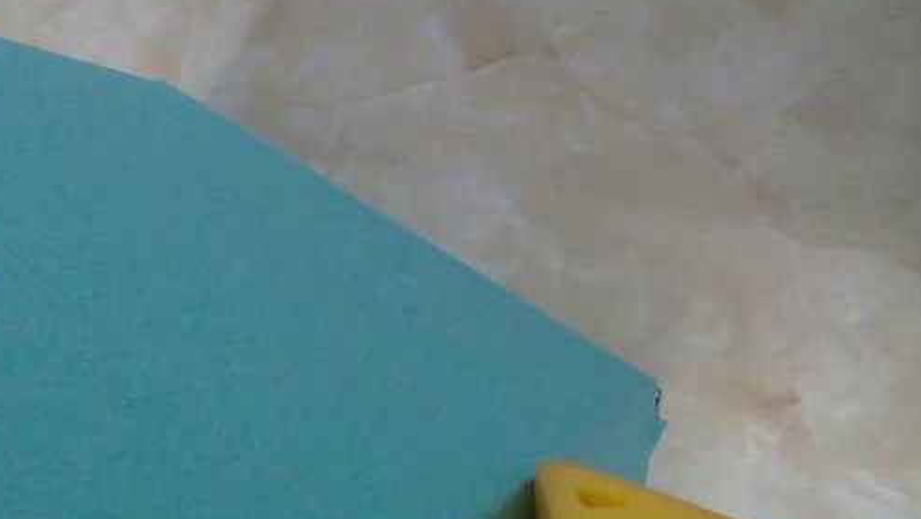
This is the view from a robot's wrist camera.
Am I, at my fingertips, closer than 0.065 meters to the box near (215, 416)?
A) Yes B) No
A

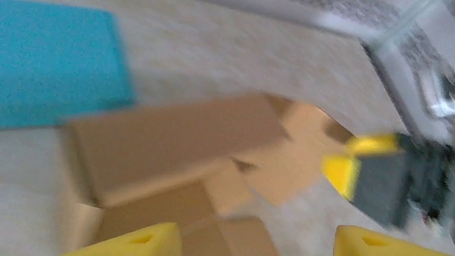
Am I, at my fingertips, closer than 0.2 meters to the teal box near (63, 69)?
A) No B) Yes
A

